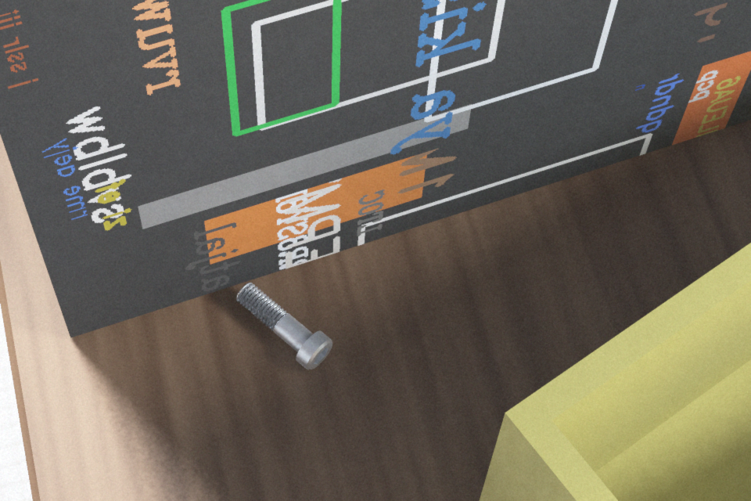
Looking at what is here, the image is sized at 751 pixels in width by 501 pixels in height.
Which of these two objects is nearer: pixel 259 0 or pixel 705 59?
pixel 259 0

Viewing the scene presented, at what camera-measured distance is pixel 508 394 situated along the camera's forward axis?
373 mm

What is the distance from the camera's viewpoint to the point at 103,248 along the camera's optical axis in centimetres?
34.4

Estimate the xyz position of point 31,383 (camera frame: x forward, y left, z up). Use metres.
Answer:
(0.371, 0.083, -0.032)

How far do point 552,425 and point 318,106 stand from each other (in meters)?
0.09

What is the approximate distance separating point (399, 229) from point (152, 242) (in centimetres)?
7.0

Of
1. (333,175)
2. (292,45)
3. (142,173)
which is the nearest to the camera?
(292,45)

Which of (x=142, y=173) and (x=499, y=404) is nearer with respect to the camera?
(x=142, y=173)

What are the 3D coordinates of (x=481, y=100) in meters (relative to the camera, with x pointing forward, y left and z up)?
(0.349, -0.024, 0.034)

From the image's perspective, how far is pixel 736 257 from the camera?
30.8 centimetres

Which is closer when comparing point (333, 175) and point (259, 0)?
point (259, 0)

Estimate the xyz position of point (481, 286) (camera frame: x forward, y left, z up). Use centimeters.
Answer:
(38.7, -2.7, -0.9)

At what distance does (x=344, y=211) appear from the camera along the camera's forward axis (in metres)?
0.37

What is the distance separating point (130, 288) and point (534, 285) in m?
0.10

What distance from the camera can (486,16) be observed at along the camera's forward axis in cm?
31.9

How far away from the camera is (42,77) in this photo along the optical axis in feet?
0.92

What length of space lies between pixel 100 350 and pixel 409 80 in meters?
0.11

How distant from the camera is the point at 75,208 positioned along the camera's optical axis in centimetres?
32.5

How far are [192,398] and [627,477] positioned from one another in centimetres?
10.5

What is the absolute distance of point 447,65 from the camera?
33.0cm

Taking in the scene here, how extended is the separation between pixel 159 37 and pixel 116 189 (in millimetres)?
50

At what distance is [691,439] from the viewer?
36.6 cm

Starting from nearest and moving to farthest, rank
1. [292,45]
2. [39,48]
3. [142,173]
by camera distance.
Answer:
[39,48]
[292,45]
[142,173]
